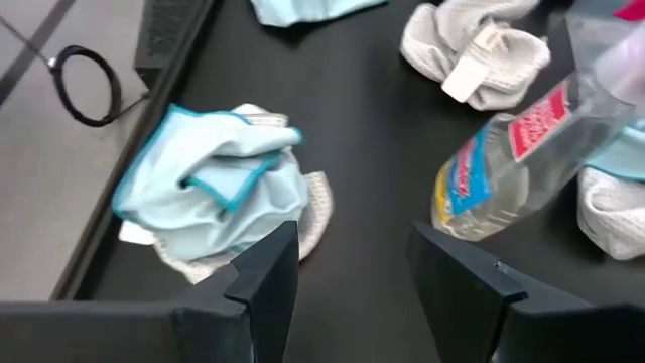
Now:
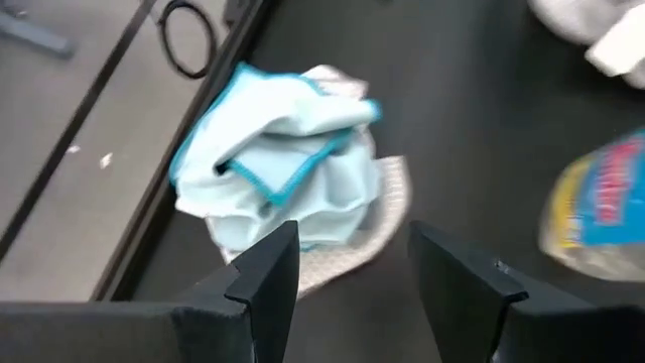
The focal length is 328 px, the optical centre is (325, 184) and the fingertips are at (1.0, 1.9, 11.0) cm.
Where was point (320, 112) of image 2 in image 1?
[256, 137]
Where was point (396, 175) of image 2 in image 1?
[319, 186]
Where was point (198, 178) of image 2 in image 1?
[159, 196]
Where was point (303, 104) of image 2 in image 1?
[241, 131]
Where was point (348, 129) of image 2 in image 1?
[278, 151]
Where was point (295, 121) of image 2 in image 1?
[239, 144]
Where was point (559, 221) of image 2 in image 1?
[440, 204]
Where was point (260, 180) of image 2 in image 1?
[217, 191]
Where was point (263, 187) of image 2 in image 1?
[220, 196]
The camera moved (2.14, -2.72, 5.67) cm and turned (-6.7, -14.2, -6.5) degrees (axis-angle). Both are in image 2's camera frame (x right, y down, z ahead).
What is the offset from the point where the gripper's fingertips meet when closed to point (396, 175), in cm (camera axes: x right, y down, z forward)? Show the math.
In image 1: (319, 186)
Lens distortion: small
With the camera's turn undone = (319, 186) rotated by (6.7, 14.2, 6.5) degrees = (404, 151)
Parallax in y = 151 - 175 = -24 px
Pixels from centre = 151 - 184 = -33 px
Depth = (focal length * move down - pixels from centre * move ahead) / parallax = (328 * (-2.72) - (-33) * 5.67) / (-24) = (-892.16 - (-187.11)) / (-24) = -705.05 / (-24) = 29.4 cm
Right of the camera = (x - centre x) * depth / focal length = (396 - 325) * 29.4 / 328 = 6.4 cm
Down from the camera = (y - centre y) * depth / focal length = (175 - 184) * 29.4 / 328 = -0.8 cm
Offset = (right, down, depth) - fingertips = (6.4, -0.8, 29.4) - (1.0, 1.9, 11.0) = (5.4, -2.7, 18.4) cm
Between the fingers? no
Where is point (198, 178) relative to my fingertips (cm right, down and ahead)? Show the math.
In image 1: (159, 196)
Lens distortion: small
With the camera's turn undone = (159, 196) rotated by (6.7, 14.2, 6.5) degrees = (253, 145)
Parallax in x = 253 - 198 = 55 px
Pixels from centre = 253 - 325 = -72 px
Depth = (focal length * move right - pixels from centre * move ahead) / parallax = (328 * 2.14 - (-72) * 5.67) / 55 = (701.92 - (-408.24)) / 55 = 1110.16 / 55 = 20.2 cm
Right of the camera = (x - centre x) * depth / focal length = (198 - 325) * 20.2 / 328 = -7.8 cm
Down from the camera = (y - centre y) * depth / focal length = (178 - 184) * 20.2 / 328 = -0.4 cm
Offset = (right, down, depth) - fingertips = (-7.8, -0.4, 20.2) - (1.0, 1.9, 11.0) = (-8.8, -2.3, 9.2) cm
Between the fingers? no
